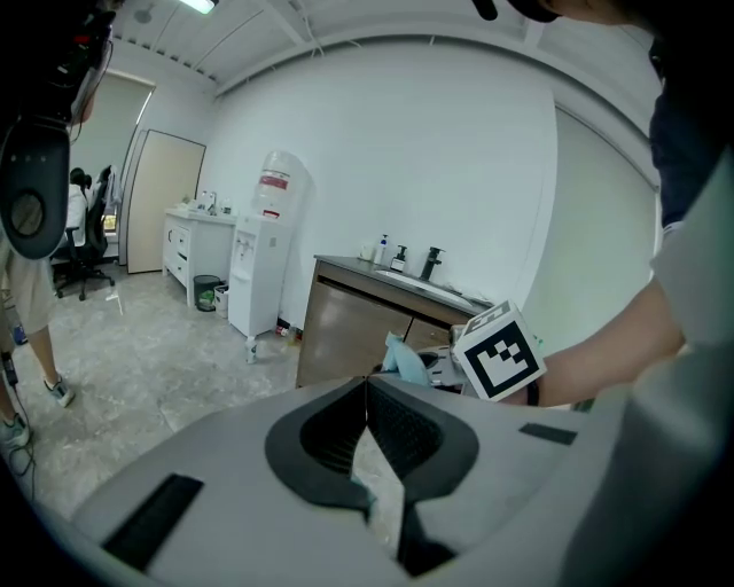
[INFO] pixel 313,349 depth estimate (inches): 28
[INFO] pixel 362,204 depth estimate (inches): 40
[INFO] pixel 421,280 depth estimate (inches): 36
[INFO] pixel 413,283 depth estimate (inches): 31
[INFO] pixel 374,289 depth estimate (inches): 23
